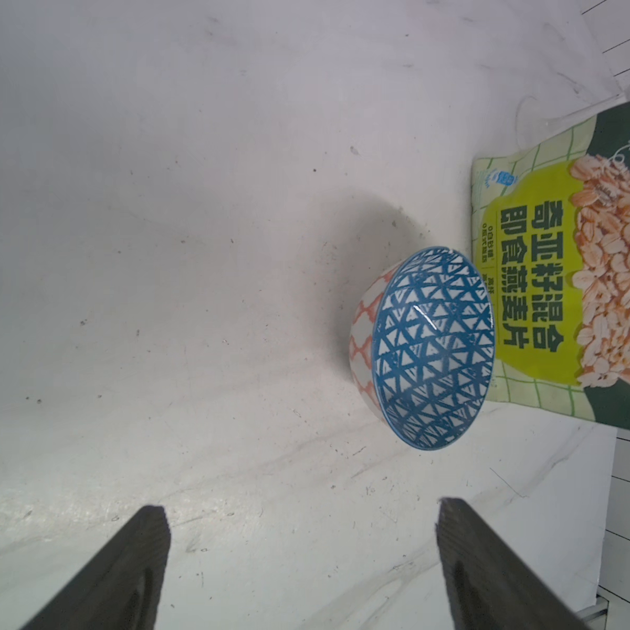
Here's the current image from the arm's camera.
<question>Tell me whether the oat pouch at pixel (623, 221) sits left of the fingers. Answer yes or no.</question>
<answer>No</answer>
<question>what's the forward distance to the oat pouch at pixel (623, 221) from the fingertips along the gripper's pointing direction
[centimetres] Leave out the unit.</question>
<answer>18.0</answer>
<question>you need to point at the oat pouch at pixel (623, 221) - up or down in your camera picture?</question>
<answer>up</answer>
